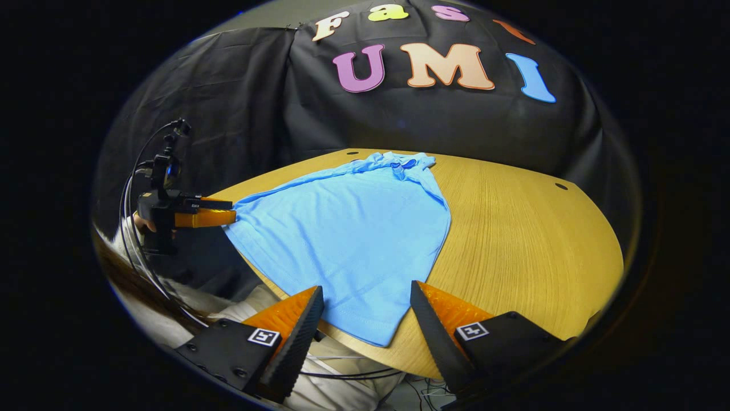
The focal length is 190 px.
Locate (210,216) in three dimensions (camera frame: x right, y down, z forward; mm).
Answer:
(-285, 12, 243)

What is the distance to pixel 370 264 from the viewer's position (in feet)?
0.654

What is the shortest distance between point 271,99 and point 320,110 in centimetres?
30.8

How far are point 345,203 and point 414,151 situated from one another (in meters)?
0.576

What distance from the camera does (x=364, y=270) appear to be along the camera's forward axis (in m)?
0.192

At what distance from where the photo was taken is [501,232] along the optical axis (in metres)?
0.218

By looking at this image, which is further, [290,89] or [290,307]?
[290,89]

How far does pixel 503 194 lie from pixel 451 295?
346mm

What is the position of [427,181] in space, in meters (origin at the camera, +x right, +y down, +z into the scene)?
(0.137, -0.073, 0.390)

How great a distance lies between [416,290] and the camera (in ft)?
0.440

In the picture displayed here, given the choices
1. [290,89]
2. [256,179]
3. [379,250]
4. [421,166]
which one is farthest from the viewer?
[290,89]

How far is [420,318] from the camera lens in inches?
4.37

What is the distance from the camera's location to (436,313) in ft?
0.298

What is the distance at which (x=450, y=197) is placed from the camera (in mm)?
330

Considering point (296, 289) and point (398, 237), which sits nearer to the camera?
point (296, 289)

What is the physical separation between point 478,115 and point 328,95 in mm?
740

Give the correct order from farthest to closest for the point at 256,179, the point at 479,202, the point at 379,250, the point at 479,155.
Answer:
the point at 479,155 → the point at 256,179 → the point at 479,202 → the point at 379,250

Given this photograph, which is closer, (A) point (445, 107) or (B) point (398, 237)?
(B) point (398, 237)

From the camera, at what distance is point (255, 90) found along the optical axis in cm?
61.0

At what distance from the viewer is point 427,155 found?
695mm

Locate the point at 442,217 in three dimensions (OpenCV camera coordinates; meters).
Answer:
(0.120, 0.012, 0.272)

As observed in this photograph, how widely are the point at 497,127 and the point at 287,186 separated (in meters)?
0.761

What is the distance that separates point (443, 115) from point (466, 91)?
16.3 cm
